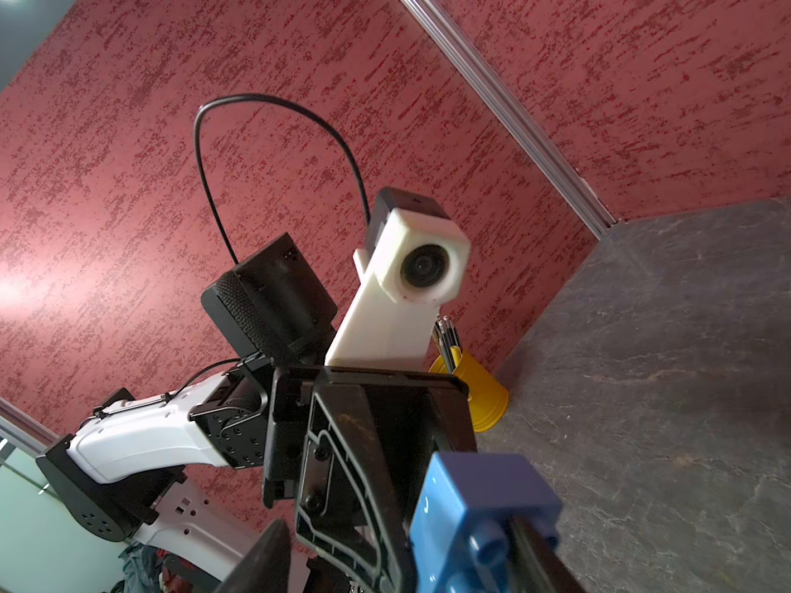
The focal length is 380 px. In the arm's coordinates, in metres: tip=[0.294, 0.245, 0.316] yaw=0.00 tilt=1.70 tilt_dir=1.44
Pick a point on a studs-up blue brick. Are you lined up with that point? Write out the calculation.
Studs-up blue brick: at (479, 489)
Going straight down, the gripper lands at: (430, 568)
Offset right in the image ≈ 0.023 m
Offset up in the image ≈ 0.003 m
Image right, in the arm's axes = (cos(yaw), sin(yaw)) = (cos(0.00), sin(0.00)) = (1.000, 0.000)
Image up, in the arm's axes = (-sin(yaw), cos(yaw)) = (0.000, 1.000)
Move = offset right × image right + offset up × image up = 0.023 × (1.000, 0.000) + 0.003 × (0.000, 1.000) = (0.023, 0.003) m
Goal = tip + move = (0.294, 0.245) + (0.023, 0.003) = (0.317, 0.248) m
Length of the move = √(0.023² + 0.003²) = 0.023 m
Lined up (within 0.02 m)? 0.023 ≥ 0.02, so no
